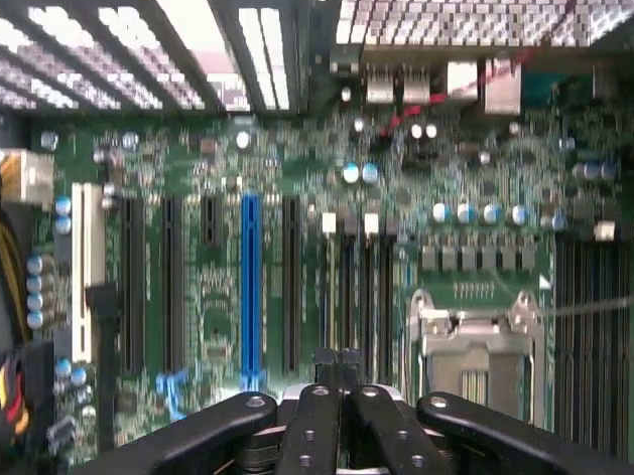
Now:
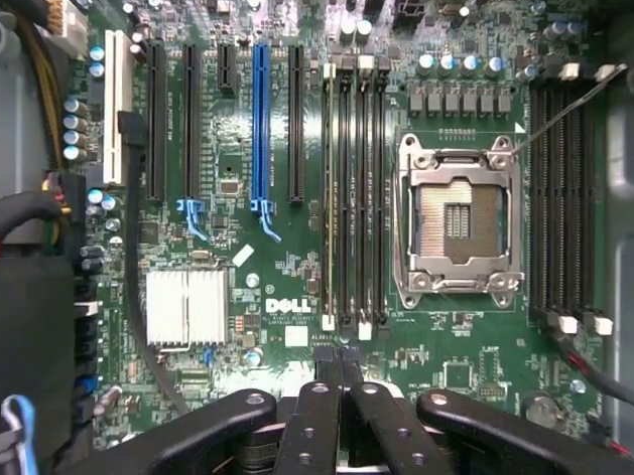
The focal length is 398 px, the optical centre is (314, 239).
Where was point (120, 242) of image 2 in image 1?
[93, 413]
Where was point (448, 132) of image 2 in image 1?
[463, 287]
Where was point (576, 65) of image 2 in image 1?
[611, 224]
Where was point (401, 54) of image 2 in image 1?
[411, 200]
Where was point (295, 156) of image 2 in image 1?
[291, 323]
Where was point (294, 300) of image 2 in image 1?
out of view
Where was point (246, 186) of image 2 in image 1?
[235, 352]
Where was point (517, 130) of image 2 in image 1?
[542, 284]
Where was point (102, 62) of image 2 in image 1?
[69, 217]
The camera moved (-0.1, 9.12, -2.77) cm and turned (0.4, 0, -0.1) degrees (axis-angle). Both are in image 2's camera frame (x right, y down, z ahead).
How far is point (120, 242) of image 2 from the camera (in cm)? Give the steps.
In image 1: (93, 413)
Lens distortion: small
Corrected for the turn = (93, 413) rotated by (-0.4, 0, 0.1) degrees = (92, 416)
Shift in y = 416 - 242 = 174 px
Pixels from centre = 416 - 239 = 177 px
Depth = (focal length * move down - pixels from centre * move ahead) / shift = (398 * 9.12 - 177 * (-2.77)) / 174 = (3629.76 - (-490.29)) / 174 = 4120.05 / 174 = 23.7 cm
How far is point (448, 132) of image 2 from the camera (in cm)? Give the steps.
In image 1: (463, 287)
Lens distortion: small
Corrected for the turn = (463, 287) rotated by (-0.4, 0, 0.1) degrees = (463, 290)
Shift in y = 290 - 132 = 158 px
Pixels from centre = 290 - 239 = 51 px
Depth = (focal length * move down - pixels from centre * move ahead) / shift = (398 * 9.12 - 51 * (-2.77)) / 158 = (3629.76 - (-141.27)) / 158 = 3771.03 / 158 = 23.9 cm
